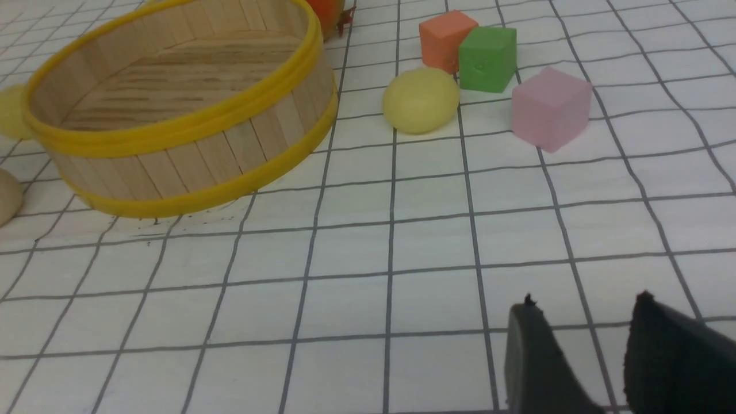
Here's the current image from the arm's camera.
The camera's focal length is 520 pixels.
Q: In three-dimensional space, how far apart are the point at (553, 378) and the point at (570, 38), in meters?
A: 0.410 meters
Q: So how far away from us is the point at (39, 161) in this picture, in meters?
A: 0.453 meters
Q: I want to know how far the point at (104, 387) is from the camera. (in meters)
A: 0.276 meters
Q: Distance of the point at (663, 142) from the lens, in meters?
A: 0.326 meters
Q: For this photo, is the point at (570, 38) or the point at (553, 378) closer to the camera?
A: The point at (553, 378)
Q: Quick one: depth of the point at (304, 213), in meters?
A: 0.342 meters
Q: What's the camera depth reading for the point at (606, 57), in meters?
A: 0.403 meters
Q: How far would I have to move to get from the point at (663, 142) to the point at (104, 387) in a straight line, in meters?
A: 0.352 meters
